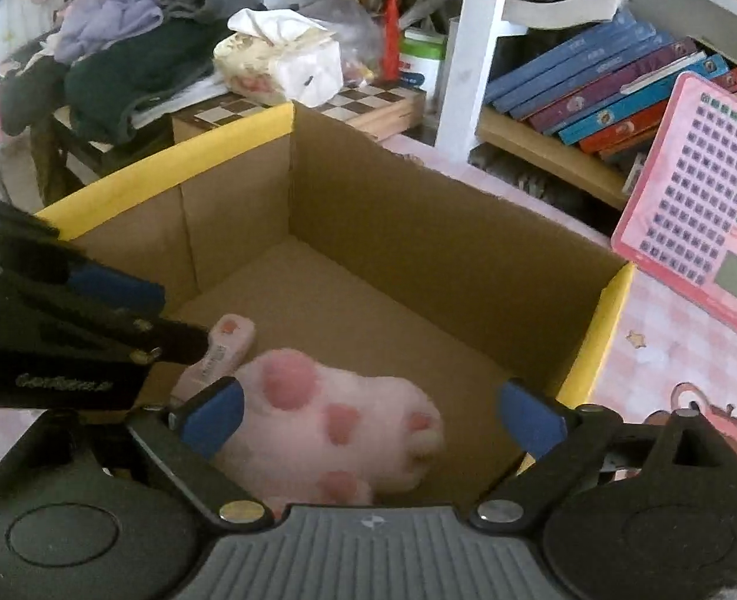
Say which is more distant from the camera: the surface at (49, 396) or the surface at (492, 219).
the surface at (492, 219)
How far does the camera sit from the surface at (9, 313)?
8.8 cm
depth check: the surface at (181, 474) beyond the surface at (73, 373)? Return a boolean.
false
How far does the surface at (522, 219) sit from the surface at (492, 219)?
1.7 cm
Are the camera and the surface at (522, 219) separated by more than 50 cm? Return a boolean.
false
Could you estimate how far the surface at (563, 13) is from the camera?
35.9 cm
